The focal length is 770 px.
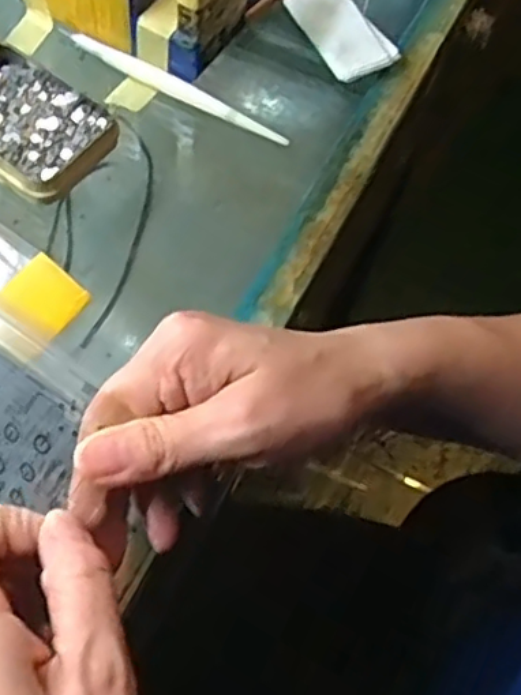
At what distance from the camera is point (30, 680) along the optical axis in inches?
8.39

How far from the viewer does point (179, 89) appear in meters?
0.40

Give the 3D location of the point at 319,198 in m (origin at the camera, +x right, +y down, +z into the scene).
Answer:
(0.028, -0.076, 0.385)

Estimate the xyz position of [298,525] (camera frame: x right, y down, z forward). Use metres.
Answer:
(0.021, 0.109, 0.499)

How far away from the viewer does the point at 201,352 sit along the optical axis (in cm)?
26.4

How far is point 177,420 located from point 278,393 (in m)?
0.04

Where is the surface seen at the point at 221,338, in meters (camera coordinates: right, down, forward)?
(-0.014, -0.004, 0.268)

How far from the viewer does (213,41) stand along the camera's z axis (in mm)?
389

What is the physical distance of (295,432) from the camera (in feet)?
0.88

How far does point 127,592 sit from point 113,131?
0.701ft

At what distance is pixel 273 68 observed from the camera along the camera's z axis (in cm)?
62.9

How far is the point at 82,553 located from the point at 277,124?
1.584ft

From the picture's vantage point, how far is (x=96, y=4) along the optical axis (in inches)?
15.37

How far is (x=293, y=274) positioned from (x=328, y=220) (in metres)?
0.04

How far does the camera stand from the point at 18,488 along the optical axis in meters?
0.28

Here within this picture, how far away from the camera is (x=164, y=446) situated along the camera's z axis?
0.861 ft
